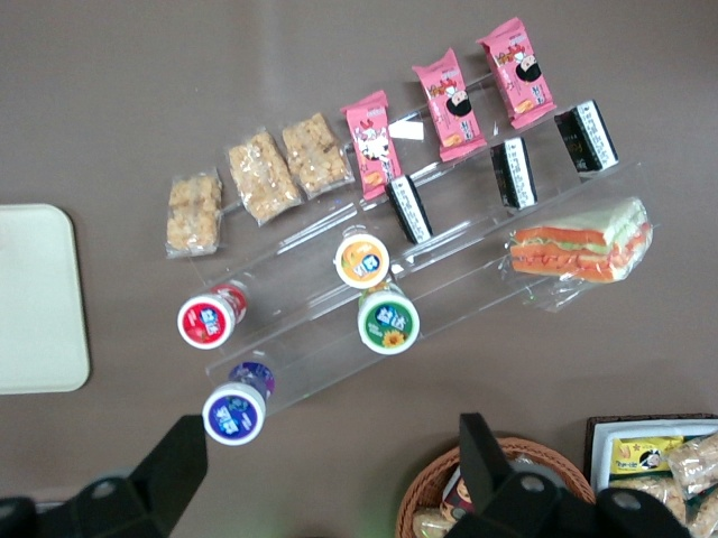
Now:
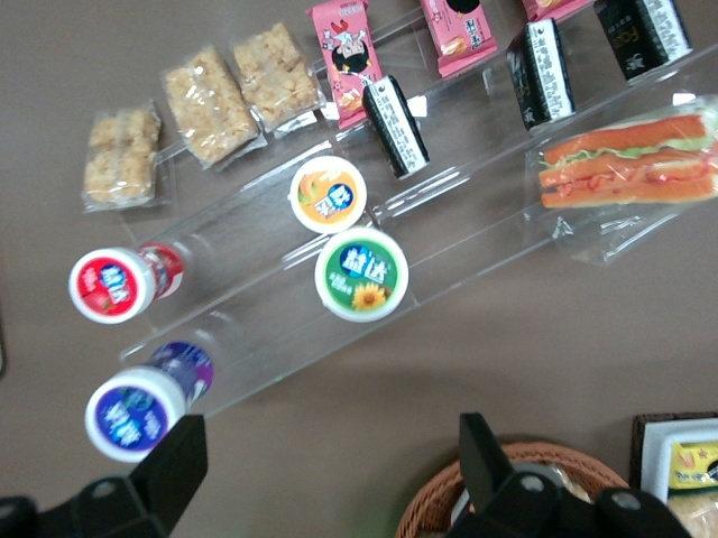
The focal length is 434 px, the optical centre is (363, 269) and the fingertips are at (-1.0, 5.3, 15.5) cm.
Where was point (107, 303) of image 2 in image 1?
[204, 334]
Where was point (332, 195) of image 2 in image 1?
[365, 262]
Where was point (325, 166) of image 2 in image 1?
[361, 242]
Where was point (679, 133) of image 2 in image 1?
[592, 241]
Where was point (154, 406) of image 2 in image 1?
[248, 409]
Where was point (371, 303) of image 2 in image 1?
[395, 342]
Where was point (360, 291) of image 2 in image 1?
[388, 335]
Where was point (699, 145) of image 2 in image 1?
[603, 250]
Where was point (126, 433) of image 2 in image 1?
[229, 426]
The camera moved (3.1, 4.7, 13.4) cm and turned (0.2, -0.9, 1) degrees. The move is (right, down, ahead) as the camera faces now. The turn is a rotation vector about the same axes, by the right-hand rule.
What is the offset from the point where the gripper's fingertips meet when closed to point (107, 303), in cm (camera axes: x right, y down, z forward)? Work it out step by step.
In image 1: (204, 334)
Lens distortion: small
Corrected for the turn = (204, 334) rotated by (-0.2, 0.9, -1) degrees = (213, 338)
Parallax in x = 213 - 107 = 106 px
Pixels from centre = 213 - 363 = -150 px
Depth = (focal length * move right - pixels from centre * move ahead) / parallax = (434 * 3.1 - (-150) * 13.4) / 106 = (1345.4 - (-2010)) / 106 = 3355.4 / 106 = 31.7 cm
Right of the camera ~ -19.0 cm
Down from the camera ~ 2.5 cm
Offset = (right, down, depth) - fingertips = (-19.0, 2.5, 31.7) - (-1.0, 5.3, 15.5) = (-18.0, -2.8, 16.2) cm
Would closing now pinch that exact spot? no
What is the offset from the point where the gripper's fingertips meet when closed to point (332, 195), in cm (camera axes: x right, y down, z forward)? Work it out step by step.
In image 1: (365, 262)
Lens distortion: small
Corrected for the turn = (365, 262) rotated by (-0.2, 0.9, -1) degrees = (372, 263)
Parallax in y = 263 - 195 = 68 px
Pixels from centre = 263 - 269 = -6 px
Depth = (focal length * move down - pixels from centre * move ahead) / parallax = (434 * 4.7 - (-6) * 13.4) / 68 = (2039.8 - (-80.4)) / 68 = 2120.2 / 68 = 31.2 cm
Right of the camera = (x - centre x) * depth / focal length = (332 - 363) * 31.2 / 434 = -2.2 cm
Down from the camera = (y - centre y) * depth / focal length = (195 - 269) * 31.2 / 434 = -5.3 cm
Offset = (right, down, depth) - fingertips = (-2.2, -5.3, 31.2) - (-1.0, 5.3, 15.5) = (-1.2, -10.6, 15.7) cm
Would closing now pinch that exact spot? no
